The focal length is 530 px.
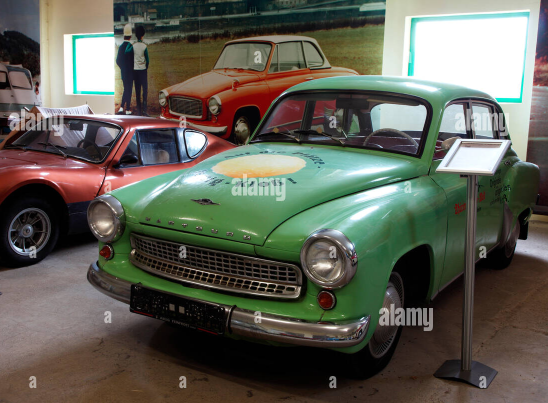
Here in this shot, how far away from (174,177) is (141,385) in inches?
52.2

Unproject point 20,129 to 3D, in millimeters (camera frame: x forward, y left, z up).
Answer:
(5683, 2753, 786)

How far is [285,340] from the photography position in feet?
7.62

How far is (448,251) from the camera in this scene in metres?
3.22

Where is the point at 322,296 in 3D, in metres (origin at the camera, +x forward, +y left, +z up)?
(2.36, -0.21, -0.43)

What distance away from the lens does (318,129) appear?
3.71 meters

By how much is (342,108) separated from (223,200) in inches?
52.9

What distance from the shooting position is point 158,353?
9.89 ft

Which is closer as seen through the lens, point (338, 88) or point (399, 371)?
point (399, 371)

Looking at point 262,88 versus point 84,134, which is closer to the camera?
point 84,134

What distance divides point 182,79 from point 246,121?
7.25 feet

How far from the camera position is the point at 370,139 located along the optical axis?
139 inches

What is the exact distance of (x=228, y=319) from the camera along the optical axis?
243 cm

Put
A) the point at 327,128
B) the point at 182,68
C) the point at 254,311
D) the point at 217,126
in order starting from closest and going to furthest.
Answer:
the point at 254,311
the point at 327,128
the point at 217,126
the point at 182,68

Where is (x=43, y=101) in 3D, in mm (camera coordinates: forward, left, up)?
(11367, 4997, 2164)

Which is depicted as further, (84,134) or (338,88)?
(84,134)

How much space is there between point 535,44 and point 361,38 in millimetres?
2263

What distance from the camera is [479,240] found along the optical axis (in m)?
3.73

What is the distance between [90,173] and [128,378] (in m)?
2.67

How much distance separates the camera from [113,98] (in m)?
10.7

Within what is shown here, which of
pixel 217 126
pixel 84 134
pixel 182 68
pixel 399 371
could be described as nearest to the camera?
pixel 399 371

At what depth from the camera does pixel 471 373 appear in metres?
2.82

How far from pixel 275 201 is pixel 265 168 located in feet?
1.46
